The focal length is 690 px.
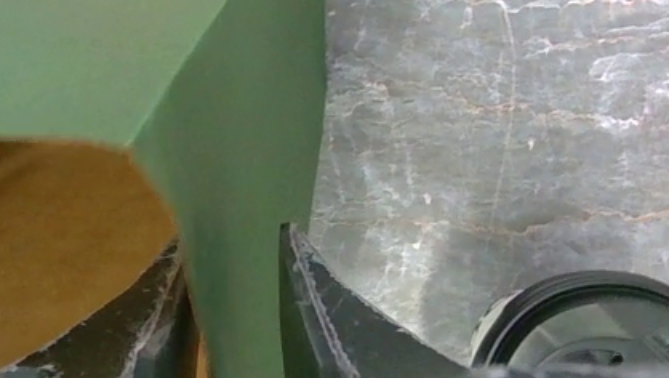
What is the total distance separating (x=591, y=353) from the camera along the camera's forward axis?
23.7cm

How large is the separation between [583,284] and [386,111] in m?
0.150

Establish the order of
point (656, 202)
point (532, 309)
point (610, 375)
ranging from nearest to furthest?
point (610, 375)
point (532, 309)
point (656, 202)

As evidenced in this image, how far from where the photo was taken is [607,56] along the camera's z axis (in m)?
0.361

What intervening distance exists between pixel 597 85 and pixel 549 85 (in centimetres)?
2.3

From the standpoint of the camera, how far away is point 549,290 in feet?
0.807

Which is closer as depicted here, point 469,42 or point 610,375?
point 610,375

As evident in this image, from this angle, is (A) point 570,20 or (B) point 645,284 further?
(A) point 570,20

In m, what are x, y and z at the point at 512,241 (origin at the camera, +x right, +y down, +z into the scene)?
(0.087, 0.026, 0.358)

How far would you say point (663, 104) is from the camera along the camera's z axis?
0.358 m

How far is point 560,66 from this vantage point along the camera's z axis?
1.187 feet

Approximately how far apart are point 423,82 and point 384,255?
91 mm

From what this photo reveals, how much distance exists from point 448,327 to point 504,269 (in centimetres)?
4.0

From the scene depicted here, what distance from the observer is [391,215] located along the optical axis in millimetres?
361

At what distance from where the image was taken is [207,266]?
131mm

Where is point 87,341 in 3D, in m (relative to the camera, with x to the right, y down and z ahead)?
(-0.031, 0.019, 0.085)

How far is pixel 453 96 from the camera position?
363 millimetres

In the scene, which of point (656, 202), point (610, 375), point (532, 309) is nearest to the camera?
point (610, 375)

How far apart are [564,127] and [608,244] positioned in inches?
2.39

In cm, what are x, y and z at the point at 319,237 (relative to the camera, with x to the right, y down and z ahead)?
(-0.9, 2.5, 36.2)

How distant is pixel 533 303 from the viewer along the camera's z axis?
9.68 inches

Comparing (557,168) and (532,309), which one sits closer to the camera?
(532,309)
